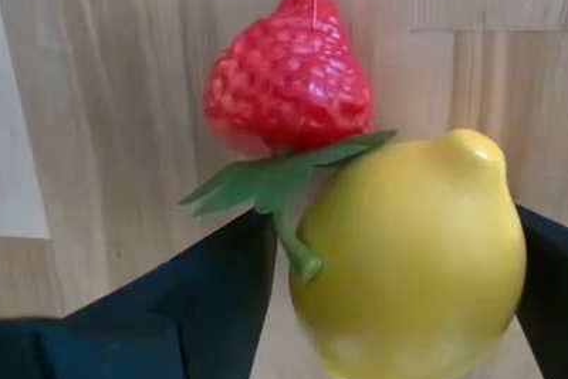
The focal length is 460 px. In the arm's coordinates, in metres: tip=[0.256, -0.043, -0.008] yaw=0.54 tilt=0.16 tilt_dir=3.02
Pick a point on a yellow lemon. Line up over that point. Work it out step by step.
Yellow lemon: at (406, 259)
Spot straight below the gripper: (391, 220)
Offset right in the picture ≈ 0.003 m
Offset up in the picture ≈ 0.009 m (measured in the arm's xy plane; from this camera angle, the point appears below the landing spot)
Picture right, in the arm's axes = (cos(yaw), sin(yaw)) = (cos(0.54), sin(0.54)) = (0.858, 0.514)
Picture up, in the arm's axes = (-sin(yaw), cos(yaw)) = (-0.514, 0.858)
Move = offset right × picture right + offset up × picture up = 0.003 × (0.858, 0.514) + 0.009 × (-0.514, 0.858) = (-0.002, 0.009) m
Target = tip + move = (0.256, -0.043) + (-0.002, 0.009) = (0.254, -0.034) m
Distance to move = √((-0.002)² + 0.009²) = 0.009 m
Lined up before the move (within 0.02 m)? 0.009 < 0.02, so yes
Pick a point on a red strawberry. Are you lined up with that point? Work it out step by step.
Red strawberry: at (287, 75)
Spot straight below the gripper: (391, 220)
Offset right in the picture ≈ -0.018 m
Offset up in the picture ≈ 0.036 m
Picture right, in the arm's axes = (cos(yaw), sin(yaw)) = (cos(0.54), sin(0.54)) = (0.858, 0.514)
Picture up, in the arm's axes = (-sin(yaw), cos(yaw)) = (-0.514, 0.858)
Move = offset right × picture right + offset up × picture up = -0.018 × (0.858, 0.514) + 0.036 × (-0.514, 0.858) = (-0.034, 0.022) m
Target = tip + move = (0.256, -0.043) + (-0.034, 0.022) = (0.222, -0.021) m
Distance to move = √((-0.034)² + 0.022²) = 0.040 m
Lined up (within 0.02 m)? 0.040 ≥ 0.02, so no
